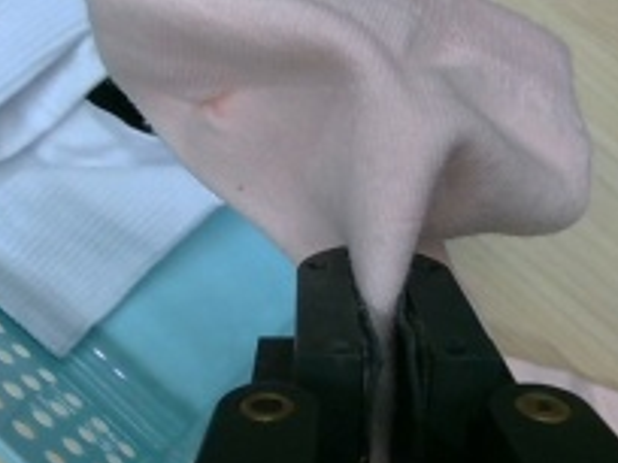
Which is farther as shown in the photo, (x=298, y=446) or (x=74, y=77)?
(x=74, y=77)

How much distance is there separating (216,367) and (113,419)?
0.161 ft

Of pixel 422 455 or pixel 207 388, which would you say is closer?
pixel 422 455

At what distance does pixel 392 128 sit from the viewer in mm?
91

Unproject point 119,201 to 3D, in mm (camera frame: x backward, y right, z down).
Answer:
(-276, -79, -12)

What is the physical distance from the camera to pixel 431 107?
92mm

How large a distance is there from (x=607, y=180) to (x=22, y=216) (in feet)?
0.854

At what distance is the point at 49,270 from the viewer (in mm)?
283

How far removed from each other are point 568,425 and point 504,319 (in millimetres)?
241

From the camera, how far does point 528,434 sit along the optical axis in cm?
6.5

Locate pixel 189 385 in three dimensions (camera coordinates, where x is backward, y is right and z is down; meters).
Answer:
(-0.291, -0.053, 0.069)

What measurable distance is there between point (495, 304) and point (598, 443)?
24.3 centimetres

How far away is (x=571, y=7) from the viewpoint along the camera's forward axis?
310 millimetres

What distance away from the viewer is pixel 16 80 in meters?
0.264

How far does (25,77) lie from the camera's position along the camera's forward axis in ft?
0.866

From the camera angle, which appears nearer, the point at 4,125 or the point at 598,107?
the point at 4,125

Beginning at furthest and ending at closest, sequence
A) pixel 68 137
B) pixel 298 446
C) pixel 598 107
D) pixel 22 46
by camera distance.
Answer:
1. pixel 598 107
2. pixel 68 137
3. pixel 22 46
4. pixel 298 446

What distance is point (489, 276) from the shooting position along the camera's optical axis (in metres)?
0.300

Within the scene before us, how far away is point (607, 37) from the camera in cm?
31.0

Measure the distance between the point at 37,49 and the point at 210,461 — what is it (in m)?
0.242

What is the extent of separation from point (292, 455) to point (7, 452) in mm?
180

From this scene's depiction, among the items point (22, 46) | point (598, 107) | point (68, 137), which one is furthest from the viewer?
point (598, 107)

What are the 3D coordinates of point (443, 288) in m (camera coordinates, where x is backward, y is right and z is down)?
(-0.094, 0.019, 0.008)
